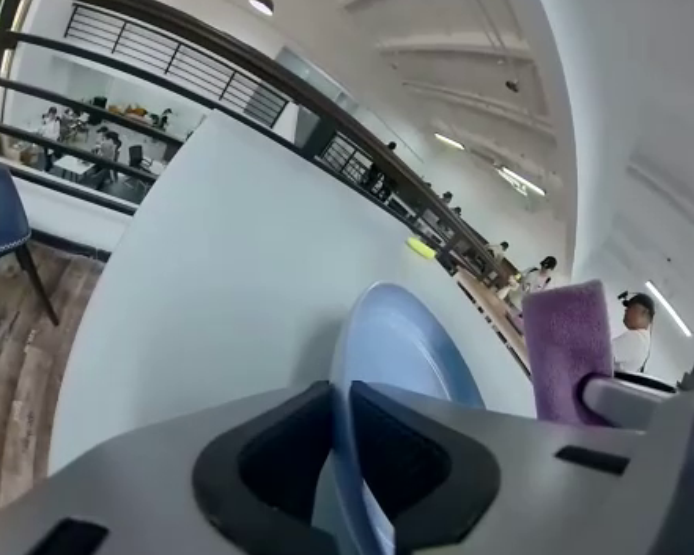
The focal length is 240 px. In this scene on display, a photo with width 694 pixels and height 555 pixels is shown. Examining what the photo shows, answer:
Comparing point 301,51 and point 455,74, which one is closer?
point 455,74

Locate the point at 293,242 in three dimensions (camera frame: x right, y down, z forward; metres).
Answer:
(-0.072, -0.047, 0.315)

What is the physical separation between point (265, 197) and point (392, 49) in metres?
6.802

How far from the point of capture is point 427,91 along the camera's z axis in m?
4.965

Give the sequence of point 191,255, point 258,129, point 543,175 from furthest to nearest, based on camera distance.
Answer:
point 543,175 → point 258,129 → point 191,255

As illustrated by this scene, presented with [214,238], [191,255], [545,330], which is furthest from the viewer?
[214,238]

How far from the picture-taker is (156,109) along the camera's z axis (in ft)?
12.402

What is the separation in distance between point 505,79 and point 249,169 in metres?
4.859

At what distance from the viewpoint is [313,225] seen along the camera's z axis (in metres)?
0.414

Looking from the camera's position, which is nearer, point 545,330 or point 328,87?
point 545,330

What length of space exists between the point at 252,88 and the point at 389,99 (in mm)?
3808

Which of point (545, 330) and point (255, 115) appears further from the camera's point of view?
point (255, 115)

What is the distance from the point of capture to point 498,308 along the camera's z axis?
5.474ft

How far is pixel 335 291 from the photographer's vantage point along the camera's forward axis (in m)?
0.302

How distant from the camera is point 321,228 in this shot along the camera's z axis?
1.397 feet

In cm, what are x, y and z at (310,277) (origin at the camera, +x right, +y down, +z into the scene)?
(-4.4, 0.0, 28.5)

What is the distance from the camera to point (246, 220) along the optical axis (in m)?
0.274

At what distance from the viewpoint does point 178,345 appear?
0.406 ft

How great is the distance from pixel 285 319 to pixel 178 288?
0.092 meters

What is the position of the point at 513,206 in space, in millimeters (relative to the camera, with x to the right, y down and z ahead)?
(4083, -1689, 5056)

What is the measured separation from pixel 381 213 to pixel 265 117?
608.8cm

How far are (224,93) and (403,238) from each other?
6.240m

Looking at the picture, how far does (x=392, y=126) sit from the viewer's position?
6536mm
